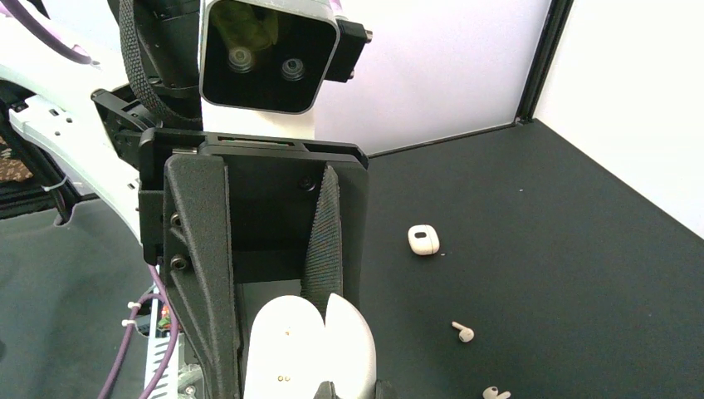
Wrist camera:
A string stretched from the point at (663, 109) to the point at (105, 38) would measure nine hundred ten millimetres.
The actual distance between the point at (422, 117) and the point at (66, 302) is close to seven hundred twenty-eight millimetres.
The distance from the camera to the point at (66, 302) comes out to five hundred twenty-two millimetres.
